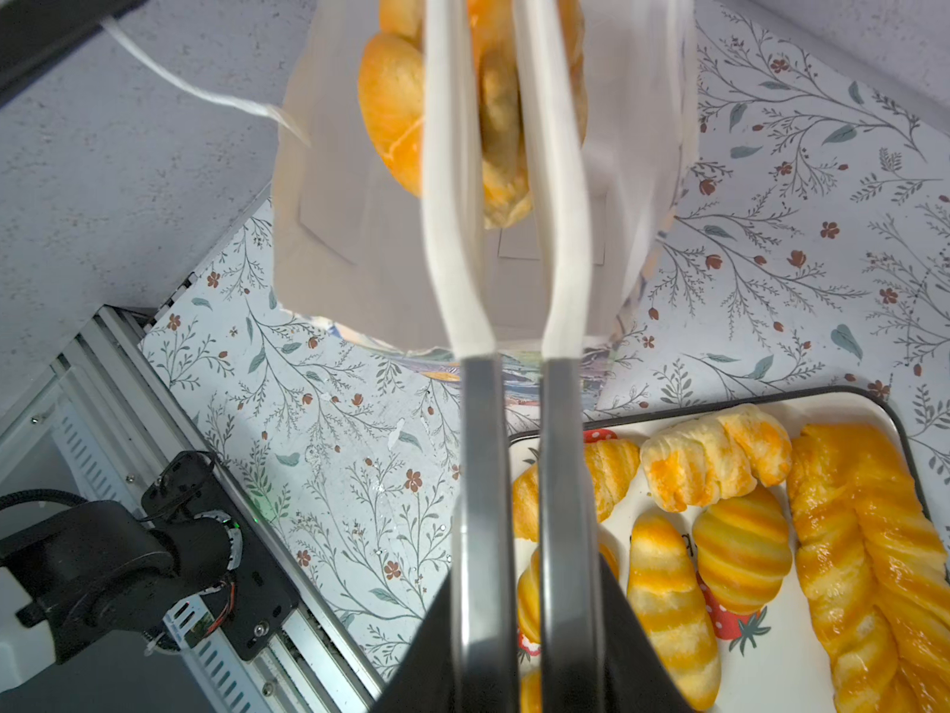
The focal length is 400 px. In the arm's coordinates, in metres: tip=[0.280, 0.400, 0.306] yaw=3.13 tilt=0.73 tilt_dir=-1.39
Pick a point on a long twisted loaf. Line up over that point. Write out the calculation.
Long twisted loaf: at (872, 542)
Spot straight below the gripper: (527, 574)
Error right in the image ≈ 0.220 m
Error up in the image ≈ -0.036 m (measured parallel to the ground, though from here the point appears above the landing spot)
Image right, in the arm's axes = (cos(yaw), sin(yaw)) = (cos(3.13), sin(3.13)) = (-1.000, 0.012)
Image up, in the arm's axes = (-sin(yaw), cos(yaw)) = (-0.012, -1.000)
Move = error right * image right + error up * image up = 0.220 * (-1.000, 0.012) + (-0.036) * (-0.012, -1.000) = (-0.220, 0.039) m
Goal = tip + move = (0.280, 0.400) + (-0.220, 0.039) = (0.060, 0.439) m
Distance to move = sqrt((-0.220)^2 + 0.039^2) = 0.223 m
Lined up before moving (within 0.02 m)? 0.223 >= 0.02, so no
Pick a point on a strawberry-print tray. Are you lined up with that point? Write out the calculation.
Strawberry-print tray: at (829, 396)
Spot straight below the gripper: (527, 574)
Error right in the image ≈ 0.212 m
Error up in the image ≈ 0.069 m
Image right, in the arm's axes = (cos(yaw), sin(yaw)) = (cos(3.13), sin(3.13)) = (-1.000, 0.012)
Image up, in the arm's axes = (-sin(yaw), cos(yaw)) = (-0.012, -1.000)
Move = error right * image right + error up * image up = 0.212 * (-1.000, 0.012) + 0.069 * (-0.012, -1.000) = (-0.213, -0.066) m
Goal = tip + move = (0.280, 0.400) + (-0.213, -0.066) = (0.067, 0.334) m
Distance to move = sqrt((-0.213)^2 + (-0.066)^2) = 0.223 m
Lined up (within 0.02 m)? 0.223 >= 0.02, so no
